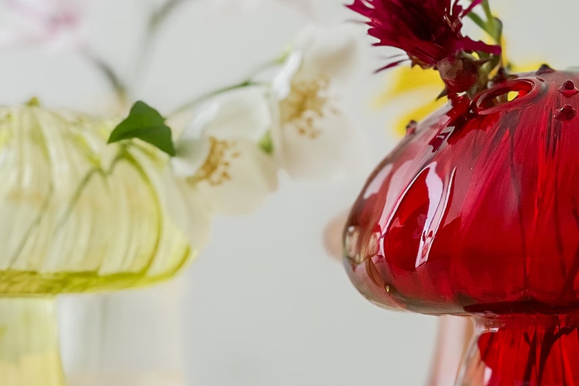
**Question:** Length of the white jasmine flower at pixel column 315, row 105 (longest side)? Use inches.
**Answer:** 1.4 inches

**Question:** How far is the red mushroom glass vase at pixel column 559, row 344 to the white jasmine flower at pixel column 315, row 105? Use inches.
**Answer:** 4.0 inches

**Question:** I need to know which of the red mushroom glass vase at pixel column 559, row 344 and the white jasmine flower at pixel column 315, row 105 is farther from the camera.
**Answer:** the white jasmine flower

